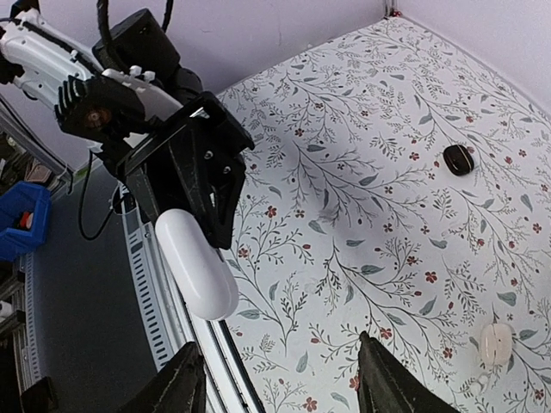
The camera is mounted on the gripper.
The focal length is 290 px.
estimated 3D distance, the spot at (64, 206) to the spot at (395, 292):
75.6 cm
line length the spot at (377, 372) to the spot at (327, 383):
30.0 cm
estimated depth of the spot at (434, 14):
56.4 cm
